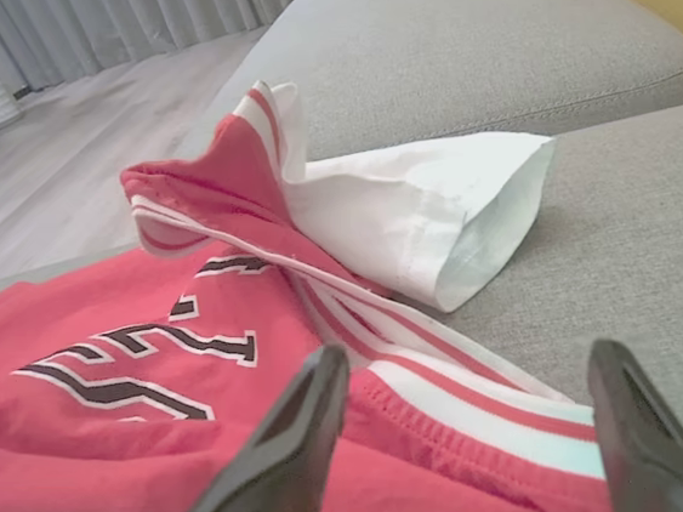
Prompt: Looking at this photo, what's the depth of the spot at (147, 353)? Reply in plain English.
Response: Estimated at 8.8in.

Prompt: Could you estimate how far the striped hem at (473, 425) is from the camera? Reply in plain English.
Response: Around 5.9in.

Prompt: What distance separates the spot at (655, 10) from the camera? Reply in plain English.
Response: Maybe 26.2in.

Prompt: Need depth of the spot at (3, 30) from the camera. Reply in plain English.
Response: Around 148.7in.

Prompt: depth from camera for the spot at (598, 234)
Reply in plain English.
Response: Maybe 9.1in.

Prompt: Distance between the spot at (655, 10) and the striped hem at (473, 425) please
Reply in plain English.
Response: The distance is about 27.3in.

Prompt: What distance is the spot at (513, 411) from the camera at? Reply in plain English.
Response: Roughly 5.9in from the viewpoint.

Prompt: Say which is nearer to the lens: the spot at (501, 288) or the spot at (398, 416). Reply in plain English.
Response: The closer one is the spot at (398, 416).

